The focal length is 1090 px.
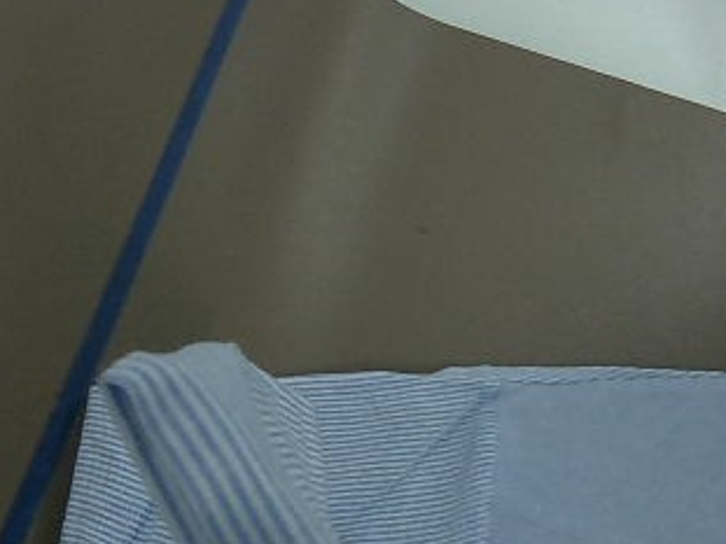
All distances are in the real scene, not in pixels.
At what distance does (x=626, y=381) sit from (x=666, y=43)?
296mm

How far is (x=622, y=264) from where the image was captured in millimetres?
504

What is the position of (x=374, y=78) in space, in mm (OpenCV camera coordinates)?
(6, -93, 517)

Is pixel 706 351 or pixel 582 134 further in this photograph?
pixel 582 134

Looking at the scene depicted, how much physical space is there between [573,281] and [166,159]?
0.626 ft

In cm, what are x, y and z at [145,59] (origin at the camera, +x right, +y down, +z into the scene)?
(-10.1, -9.8, 49.7)

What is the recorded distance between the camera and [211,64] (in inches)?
19.77

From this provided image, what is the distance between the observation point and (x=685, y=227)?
0.518 m

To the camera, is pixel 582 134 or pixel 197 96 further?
pixel 582 134

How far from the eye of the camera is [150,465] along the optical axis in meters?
0.203

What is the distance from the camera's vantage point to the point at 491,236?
49.6 cm

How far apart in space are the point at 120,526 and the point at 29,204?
0.142 meters

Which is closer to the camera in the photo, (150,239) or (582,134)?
(150,239)

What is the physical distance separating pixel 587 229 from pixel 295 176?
0.138 metres

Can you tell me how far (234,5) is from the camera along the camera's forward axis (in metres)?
0.517

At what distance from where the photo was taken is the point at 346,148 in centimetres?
49.9

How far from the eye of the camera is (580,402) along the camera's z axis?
47.3 cm

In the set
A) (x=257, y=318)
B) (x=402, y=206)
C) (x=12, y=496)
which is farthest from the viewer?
(x=402, y=206)

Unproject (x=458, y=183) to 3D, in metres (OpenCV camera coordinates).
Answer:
(0.044, -0.041, 0.504)

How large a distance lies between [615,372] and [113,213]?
0.229 meters

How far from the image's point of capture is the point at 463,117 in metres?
0.518

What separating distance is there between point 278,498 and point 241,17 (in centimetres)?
36.4

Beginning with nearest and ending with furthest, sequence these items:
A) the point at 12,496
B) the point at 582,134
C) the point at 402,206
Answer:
the point at 12,496 → the point at 402,206 → the point at 582,134
